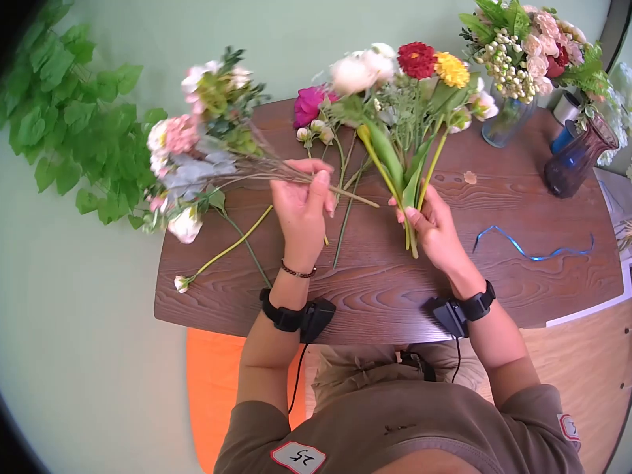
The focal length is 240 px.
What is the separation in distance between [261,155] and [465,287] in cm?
30.1

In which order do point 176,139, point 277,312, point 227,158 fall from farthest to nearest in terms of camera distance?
point 277,312
point 227,158
point 176,139

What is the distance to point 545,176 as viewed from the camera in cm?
35.7

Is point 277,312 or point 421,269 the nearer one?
point 277,312

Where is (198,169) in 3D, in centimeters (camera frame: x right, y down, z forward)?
(-12.7, -7.1, 23.2)

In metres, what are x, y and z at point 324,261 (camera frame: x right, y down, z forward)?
(0.015, 0.041, 0.417)

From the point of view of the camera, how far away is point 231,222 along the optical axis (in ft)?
1.62

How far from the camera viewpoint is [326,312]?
33.8cm

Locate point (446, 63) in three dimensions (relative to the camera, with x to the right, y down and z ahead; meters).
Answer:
(0.117, -0.164, 0.159)

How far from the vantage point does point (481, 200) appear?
0.39 meters

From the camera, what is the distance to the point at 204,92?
206 mm

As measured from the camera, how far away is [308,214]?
0.27m

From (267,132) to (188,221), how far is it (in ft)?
1.64

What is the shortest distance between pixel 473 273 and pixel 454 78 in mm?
240

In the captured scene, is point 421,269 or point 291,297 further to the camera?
point 421,269

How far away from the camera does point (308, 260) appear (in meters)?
0.30

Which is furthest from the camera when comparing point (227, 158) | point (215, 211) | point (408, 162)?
point (215, 211)

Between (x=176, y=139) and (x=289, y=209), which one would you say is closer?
(x=176, y=139)

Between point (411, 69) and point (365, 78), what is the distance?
52 millimetres

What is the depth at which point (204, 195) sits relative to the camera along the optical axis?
248 mm

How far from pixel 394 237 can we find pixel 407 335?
169 mm

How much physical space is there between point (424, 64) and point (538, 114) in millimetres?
755

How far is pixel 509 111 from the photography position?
311 millimetres
